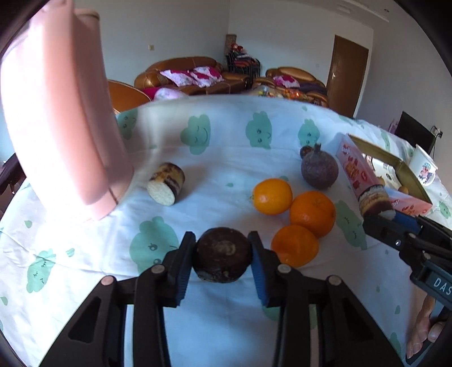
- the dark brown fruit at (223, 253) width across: 3.5cm
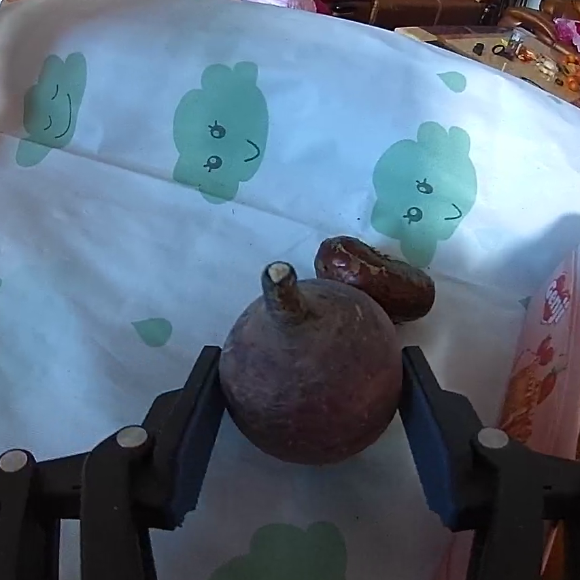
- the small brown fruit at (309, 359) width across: 4.5cm
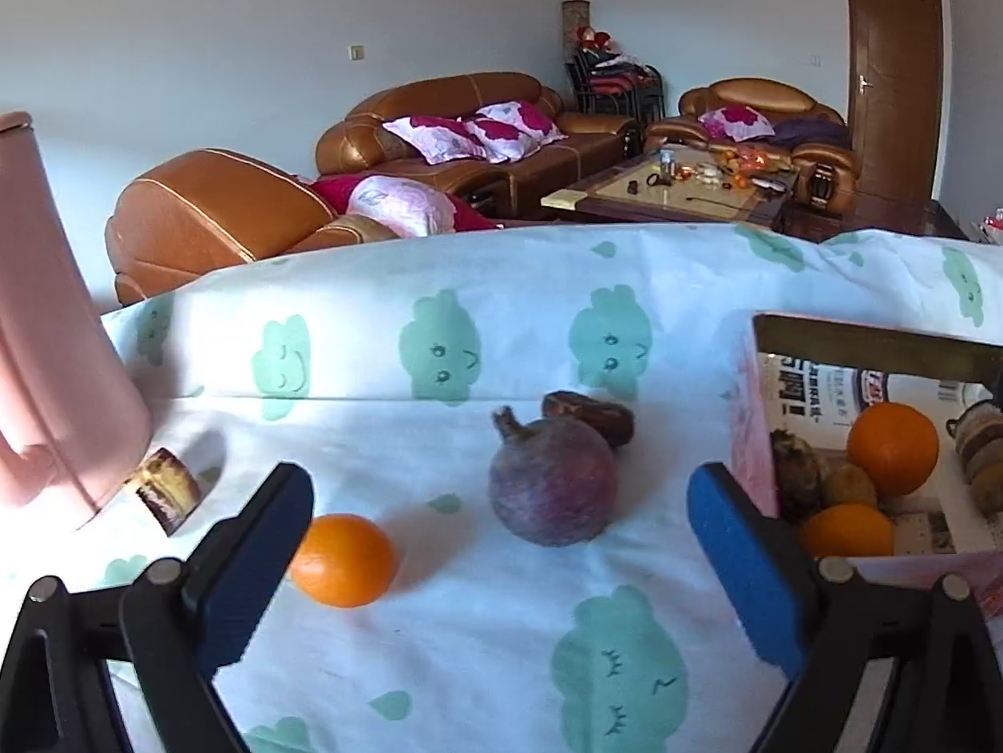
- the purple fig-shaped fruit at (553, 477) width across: 4.5cm
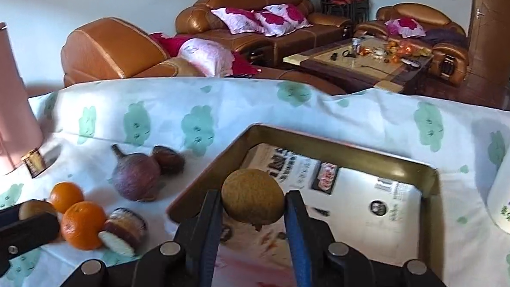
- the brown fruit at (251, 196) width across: 3.0cm
